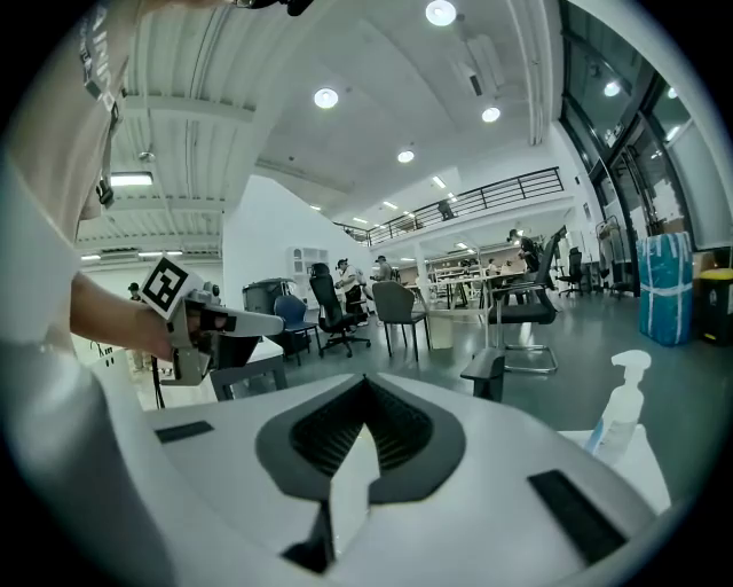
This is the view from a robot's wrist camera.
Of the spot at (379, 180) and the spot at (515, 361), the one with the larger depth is the spot at (379, 180).
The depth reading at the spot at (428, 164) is 18.1 ft.
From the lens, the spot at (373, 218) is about 30.4 ft away.
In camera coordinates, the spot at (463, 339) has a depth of 6.4 ft.
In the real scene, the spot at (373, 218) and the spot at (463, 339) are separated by 28.6 ft, point to point.
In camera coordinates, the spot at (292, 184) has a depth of 20.8 ft.
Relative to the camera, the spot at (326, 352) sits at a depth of 7.0 ft.
